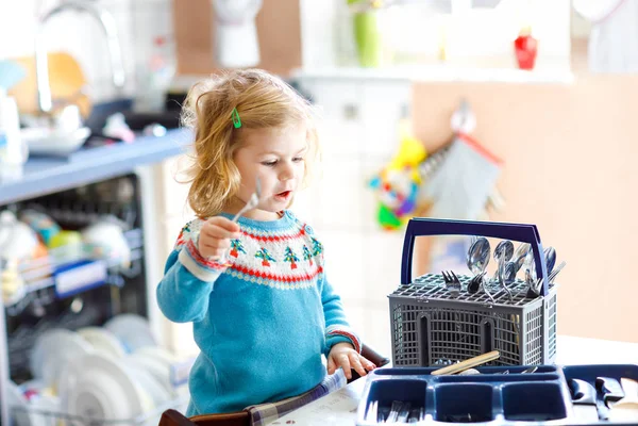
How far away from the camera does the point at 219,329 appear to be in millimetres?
1440

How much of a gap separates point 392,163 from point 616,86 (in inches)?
30.7

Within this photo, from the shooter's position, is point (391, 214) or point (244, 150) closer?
point (244, 150)

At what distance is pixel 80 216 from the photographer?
301cm

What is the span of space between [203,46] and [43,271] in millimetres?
1328

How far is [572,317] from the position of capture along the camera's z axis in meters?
3.03

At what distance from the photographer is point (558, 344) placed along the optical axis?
5.01ft

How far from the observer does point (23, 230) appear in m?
2.64

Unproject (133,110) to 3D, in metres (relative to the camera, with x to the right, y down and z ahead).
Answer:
(-0.67, -0.37, 3.43)

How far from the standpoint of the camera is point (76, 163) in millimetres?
2537

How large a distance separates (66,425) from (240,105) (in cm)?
147

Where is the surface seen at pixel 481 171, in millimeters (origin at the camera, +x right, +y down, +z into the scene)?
(530, -134, 3088)

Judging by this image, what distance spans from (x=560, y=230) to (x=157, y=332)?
134 centimetres

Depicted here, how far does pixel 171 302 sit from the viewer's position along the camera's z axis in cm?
134

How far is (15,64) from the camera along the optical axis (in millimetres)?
2854

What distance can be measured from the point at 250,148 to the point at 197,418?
1.33ft

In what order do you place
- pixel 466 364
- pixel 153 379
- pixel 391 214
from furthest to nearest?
1. pixel 391 214
2. pixel 153 379
3. pixel 466 364

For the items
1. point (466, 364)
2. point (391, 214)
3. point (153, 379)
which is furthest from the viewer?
point (391, 214)

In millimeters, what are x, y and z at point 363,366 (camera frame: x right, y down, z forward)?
(67, 232, 1430)

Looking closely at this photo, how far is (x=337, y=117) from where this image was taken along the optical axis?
3.42m

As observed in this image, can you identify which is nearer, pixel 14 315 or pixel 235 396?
pixel 235 396

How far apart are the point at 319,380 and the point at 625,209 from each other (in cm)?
173

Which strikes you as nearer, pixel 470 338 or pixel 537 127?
pixel 470 338
